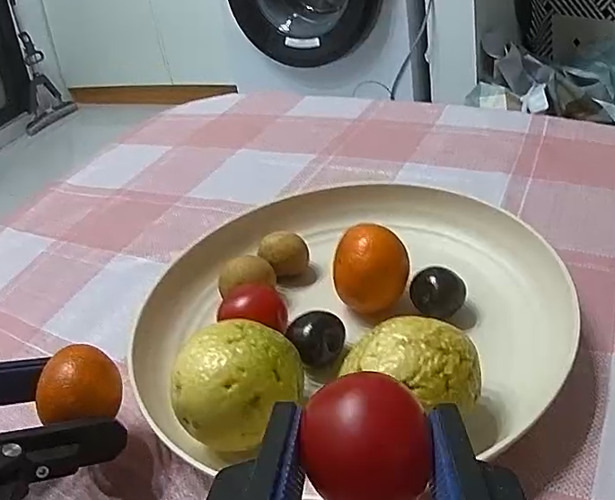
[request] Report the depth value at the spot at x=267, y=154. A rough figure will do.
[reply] 442mm
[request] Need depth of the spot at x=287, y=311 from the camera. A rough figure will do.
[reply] 248mm
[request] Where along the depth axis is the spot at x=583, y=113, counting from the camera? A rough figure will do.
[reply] 1272mm
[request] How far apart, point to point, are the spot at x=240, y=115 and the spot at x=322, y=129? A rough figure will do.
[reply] 108mm
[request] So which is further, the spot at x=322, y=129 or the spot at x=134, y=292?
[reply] the spot at x=322, y=129
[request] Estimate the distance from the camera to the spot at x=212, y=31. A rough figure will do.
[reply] 1803mm
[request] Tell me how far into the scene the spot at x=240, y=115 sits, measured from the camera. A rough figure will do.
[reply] 532mm
